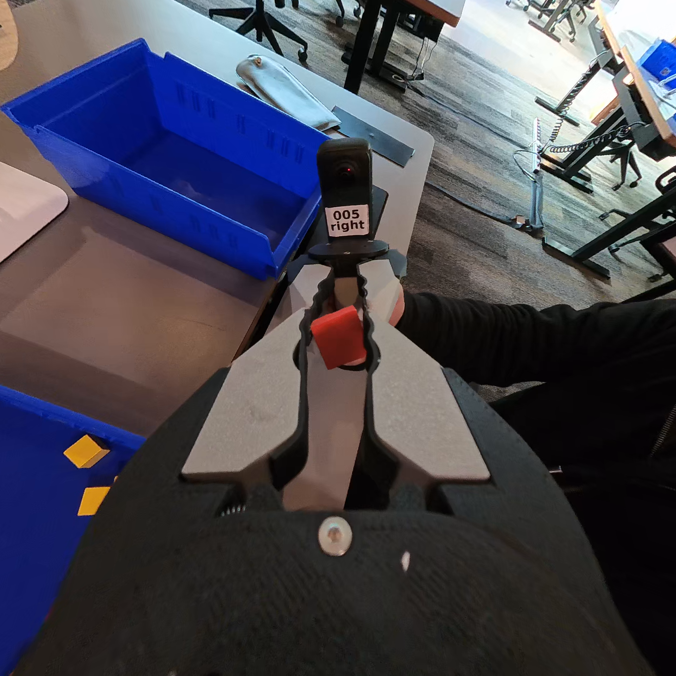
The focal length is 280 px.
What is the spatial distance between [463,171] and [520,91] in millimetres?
1951

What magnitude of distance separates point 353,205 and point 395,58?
329.9 centimetres

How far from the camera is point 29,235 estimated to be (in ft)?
1.083

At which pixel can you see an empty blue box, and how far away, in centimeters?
(175,205), 30.7 centimeters

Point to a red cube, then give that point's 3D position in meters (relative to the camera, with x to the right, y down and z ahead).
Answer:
[340, 340], at (0.001, 0.001, 0.143)

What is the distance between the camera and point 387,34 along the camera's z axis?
2.074 metres

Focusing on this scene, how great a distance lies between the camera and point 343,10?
239.9cm

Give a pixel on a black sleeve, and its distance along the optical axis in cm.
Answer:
(512, 347), 39.0 cm

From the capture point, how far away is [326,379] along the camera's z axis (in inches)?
14.33

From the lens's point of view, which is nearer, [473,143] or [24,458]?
[24,458]

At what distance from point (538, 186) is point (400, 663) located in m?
2.996

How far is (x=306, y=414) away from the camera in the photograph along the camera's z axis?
78 mm

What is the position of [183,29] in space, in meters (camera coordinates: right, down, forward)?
(-0.313, -0.624, 0.574)

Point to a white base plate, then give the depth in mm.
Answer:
(22, 212), 337 mm

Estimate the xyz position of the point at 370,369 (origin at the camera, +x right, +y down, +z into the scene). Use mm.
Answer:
(12, 12, 106)

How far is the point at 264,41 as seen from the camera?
2004 millimetres

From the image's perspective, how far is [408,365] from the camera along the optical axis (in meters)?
0.094

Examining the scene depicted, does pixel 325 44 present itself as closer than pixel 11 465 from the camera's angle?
No

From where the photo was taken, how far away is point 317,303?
0.606 ft

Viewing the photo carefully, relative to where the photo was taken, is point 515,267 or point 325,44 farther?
point 325,44

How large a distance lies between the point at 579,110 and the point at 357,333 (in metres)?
4.895

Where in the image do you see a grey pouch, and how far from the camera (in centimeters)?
[285, 91], 56.6 centimeters
